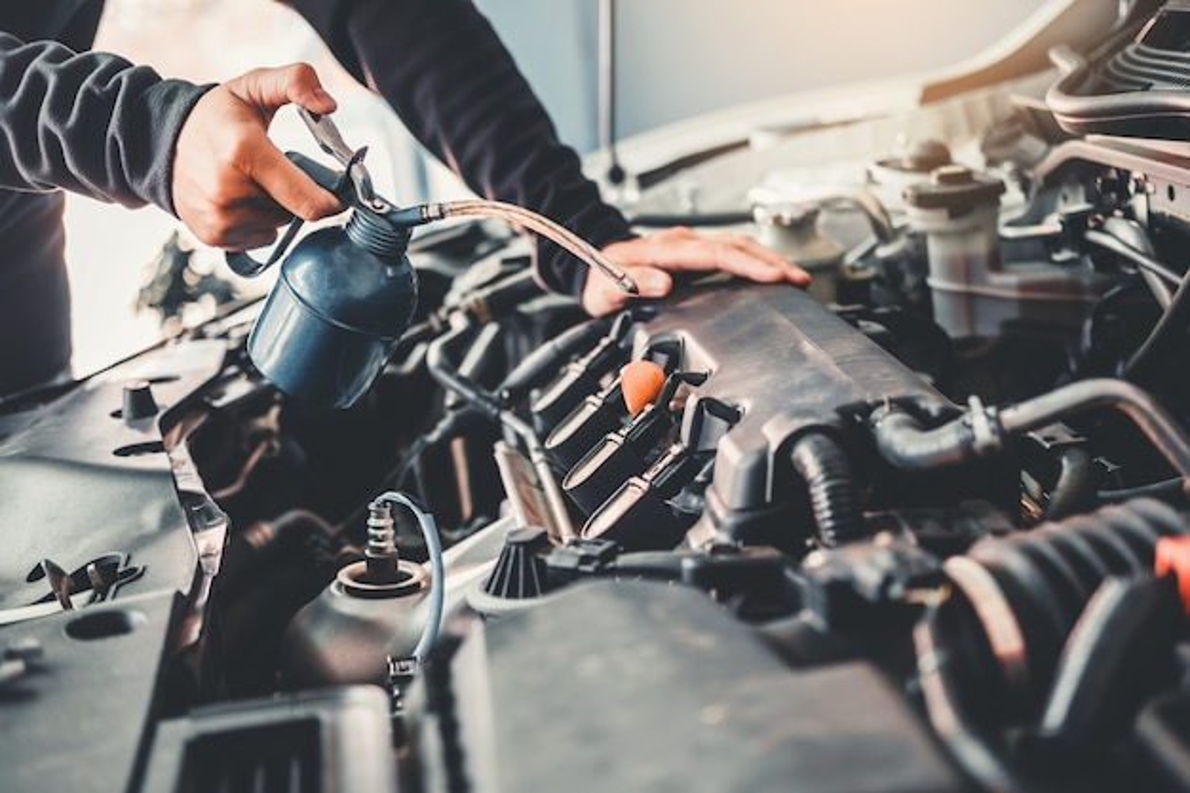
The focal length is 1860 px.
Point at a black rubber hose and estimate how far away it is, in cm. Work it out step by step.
Pixel: (829, 487)
Edge pixels: (810, 434), (846, 541)
Size in pixels = √((846 - 810)² + (541 - 434)²) = 113 px
True size ≈ 8.0 cm
Distance = focal length · true size / size in pixels = 1860 · 8.0 / 113 = 131.7 cm
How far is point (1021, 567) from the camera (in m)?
1.173
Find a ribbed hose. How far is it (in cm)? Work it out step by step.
Pixel: (1052, 586)
Edge pixels: (989, 693), (1151, 499)
Size in pixels = √((1151 - 989)² + (693 - 499)²) = 253 px
True size ≈ 15.9 cm
Distance = focal length · true size / size in pixels = 1860 · 15.9 / 253 = 116.9 cm
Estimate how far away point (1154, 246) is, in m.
1.784
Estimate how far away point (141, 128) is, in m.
1.648
